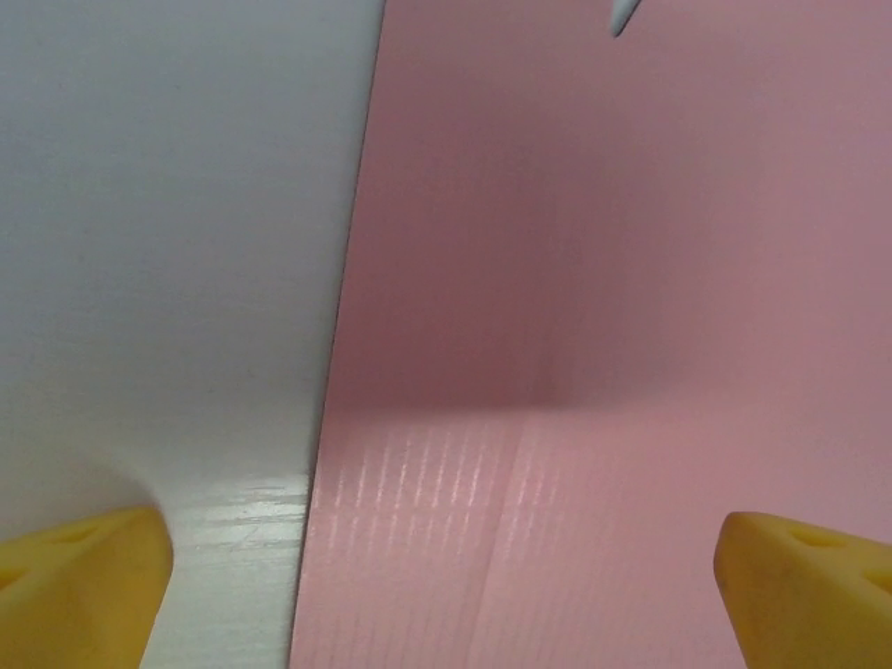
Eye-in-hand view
left or right for the pink card
right
In the wrist camera, up or down from the end effector centerline, how far is the pink card (centimeters)? Round it.
up: 2 cm
Would a 2 cm advance of the TCP along its approach vector fall short of the pink card?
yes
